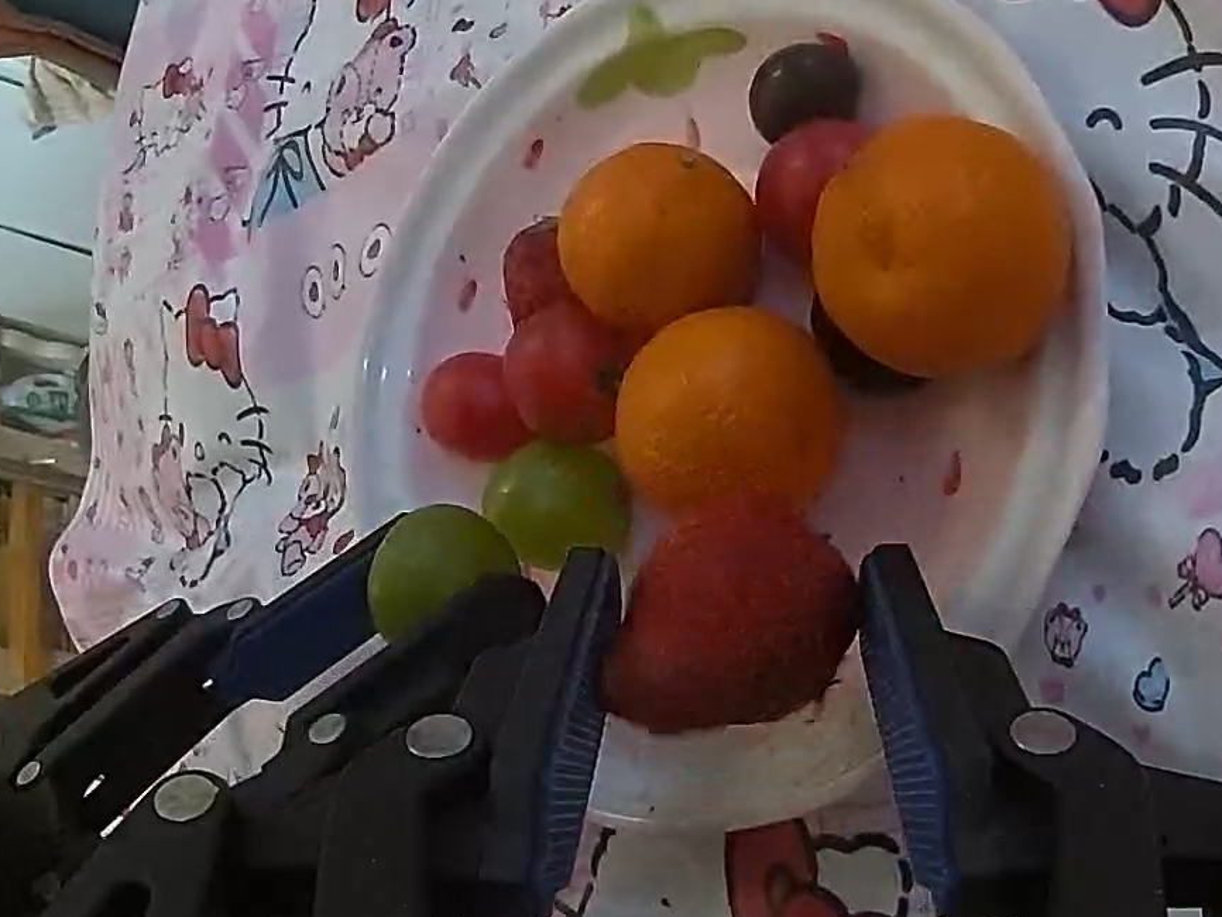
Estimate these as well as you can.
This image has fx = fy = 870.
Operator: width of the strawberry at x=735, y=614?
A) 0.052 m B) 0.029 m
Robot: B)
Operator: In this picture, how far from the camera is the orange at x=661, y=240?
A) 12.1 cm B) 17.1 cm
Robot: B)
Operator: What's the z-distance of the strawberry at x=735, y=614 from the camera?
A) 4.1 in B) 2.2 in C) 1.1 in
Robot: A)
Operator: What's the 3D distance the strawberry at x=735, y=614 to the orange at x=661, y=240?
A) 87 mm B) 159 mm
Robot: A)
